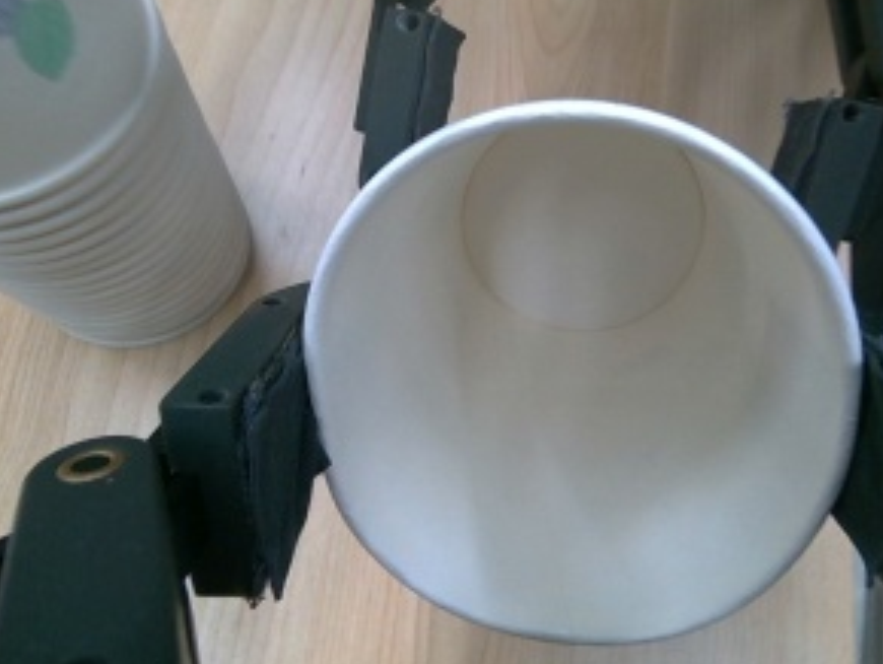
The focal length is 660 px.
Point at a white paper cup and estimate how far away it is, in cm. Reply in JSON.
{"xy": [586, 342], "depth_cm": 15.9}
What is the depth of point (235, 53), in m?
0.247
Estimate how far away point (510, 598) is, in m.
0.094
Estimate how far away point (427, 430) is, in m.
0.112
